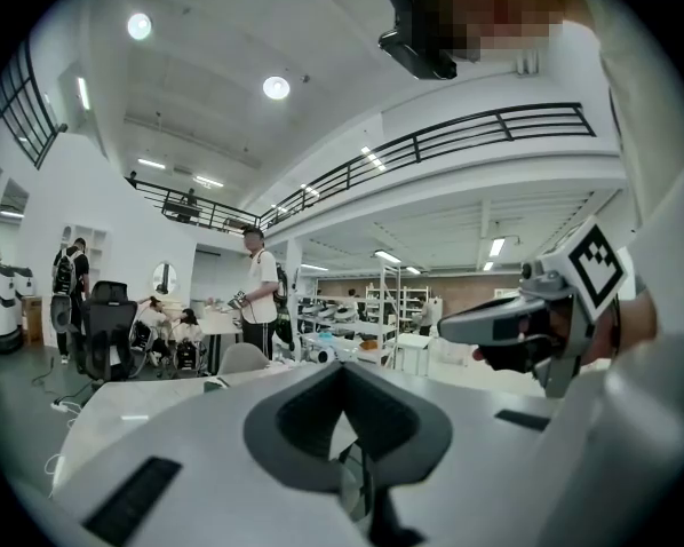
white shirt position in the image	<261, 303>
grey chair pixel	<244, 357>
